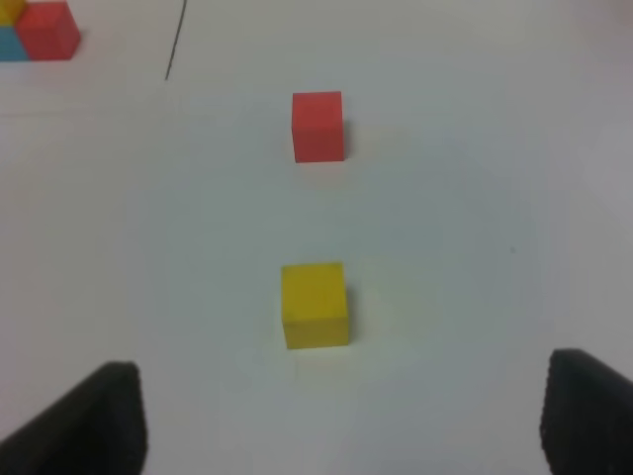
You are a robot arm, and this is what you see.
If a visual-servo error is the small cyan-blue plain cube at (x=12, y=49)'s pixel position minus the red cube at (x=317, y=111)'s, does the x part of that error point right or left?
Left
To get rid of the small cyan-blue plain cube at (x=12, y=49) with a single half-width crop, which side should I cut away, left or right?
Left
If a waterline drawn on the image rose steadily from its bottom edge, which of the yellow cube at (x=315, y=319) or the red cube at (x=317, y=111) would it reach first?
The yellow cube
